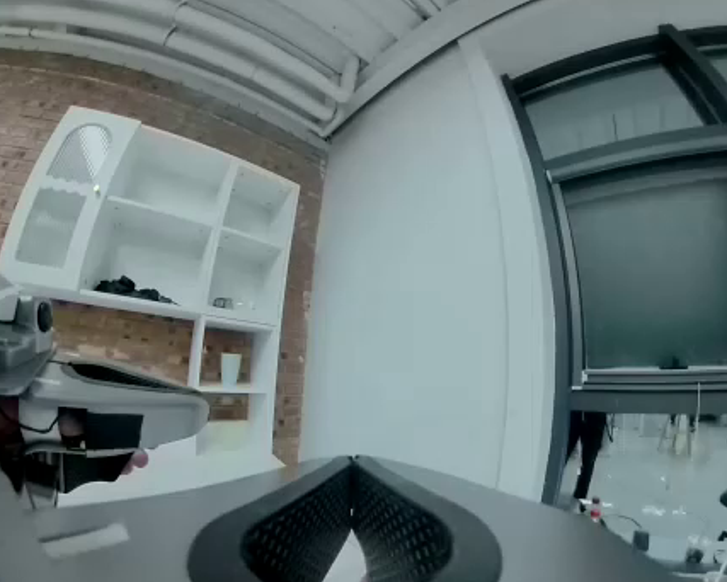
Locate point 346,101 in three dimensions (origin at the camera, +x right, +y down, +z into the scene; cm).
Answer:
(-9.1, -108.9, 135.5)

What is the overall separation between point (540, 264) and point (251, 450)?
115.8cm

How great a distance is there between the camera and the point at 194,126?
1.207 m

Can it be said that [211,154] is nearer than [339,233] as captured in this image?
Yes

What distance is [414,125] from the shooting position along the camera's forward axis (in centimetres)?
116.6

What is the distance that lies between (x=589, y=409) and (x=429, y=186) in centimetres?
97.4

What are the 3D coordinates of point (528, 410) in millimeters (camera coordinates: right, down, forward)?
(422, 287, 538)

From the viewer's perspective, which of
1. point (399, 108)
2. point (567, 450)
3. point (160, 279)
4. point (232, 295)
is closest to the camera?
point (567, 450)

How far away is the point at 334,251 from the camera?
4.578ft

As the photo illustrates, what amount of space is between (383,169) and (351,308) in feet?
2.314

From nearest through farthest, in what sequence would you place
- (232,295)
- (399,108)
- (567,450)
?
(567,450) → (232,295) → (399,108)

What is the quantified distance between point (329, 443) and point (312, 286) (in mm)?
858

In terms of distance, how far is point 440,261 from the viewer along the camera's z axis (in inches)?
34.96

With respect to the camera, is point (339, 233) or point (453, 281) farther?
point (339, 233)

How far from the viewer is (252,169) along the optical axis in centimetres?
102.9

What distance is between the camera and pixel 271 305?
1.012m

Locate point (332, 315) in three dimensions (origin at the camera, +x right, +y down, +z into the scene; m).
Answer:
(-0.152, 0.120, 1.271)

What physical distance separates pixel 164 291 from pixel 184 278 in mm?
103

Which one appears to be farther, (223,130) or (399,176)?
(223,130)

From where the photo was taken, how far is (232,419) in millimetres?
1036

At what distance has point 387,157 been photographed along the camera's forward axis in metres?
1.259

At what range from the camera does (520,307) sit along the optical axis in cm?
63.7

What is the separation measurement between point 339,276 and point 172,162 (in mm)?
938
